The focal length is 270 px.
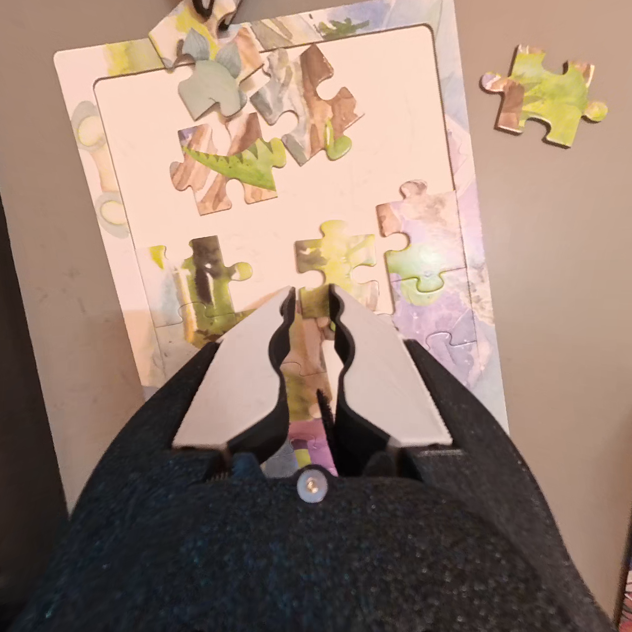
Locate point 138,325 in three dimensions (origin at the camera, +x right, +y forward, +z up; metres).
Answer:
(-0.103, 0.155, -0.006)

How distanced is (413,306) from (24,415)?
23.0cm

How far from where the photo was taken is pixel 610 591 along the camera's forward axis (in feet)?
0.606

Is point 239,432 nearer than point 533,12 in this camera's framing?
Yes

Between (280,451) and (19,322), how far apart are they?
6.51 inches

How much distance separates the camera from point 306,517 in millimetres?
47

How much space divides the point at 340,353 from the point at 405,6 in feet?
0.636

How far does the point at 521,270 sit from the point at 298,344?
143 millimetres

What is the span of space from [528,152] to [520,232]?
0.151 feet

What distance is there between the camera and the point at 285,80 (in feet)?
0.484

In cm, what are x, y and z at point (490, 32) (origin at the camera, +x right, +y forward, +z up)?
(9.8, 15.0, 15.9)

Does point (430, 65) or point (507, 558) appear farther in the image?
point (430, 65)

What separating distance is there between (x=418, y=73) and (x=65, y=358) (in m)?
0.261

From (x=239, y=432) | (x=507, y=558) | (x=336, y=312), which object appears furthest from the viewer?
(x=336, y=312)

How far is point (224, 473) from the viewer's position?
6.3 centimetres

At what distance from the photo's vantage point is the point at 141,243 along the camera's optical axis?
0.152 metres

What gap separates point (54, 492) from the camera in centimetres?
15.8

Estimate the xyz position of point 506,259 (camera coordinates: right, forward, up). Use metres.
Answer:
(0.116, 0.162, 0.033)

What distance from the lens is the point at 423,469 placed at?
0.058 metres

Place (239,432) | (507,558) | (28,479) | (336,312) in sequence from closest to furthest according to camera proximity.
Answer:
(507,558) → (239,432) → (336,312) → (28,479)

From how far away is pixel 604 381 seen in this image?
0.171 m

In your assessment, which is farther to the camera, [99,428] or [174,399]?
[99,428]

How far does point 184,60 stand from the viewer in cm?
14.4
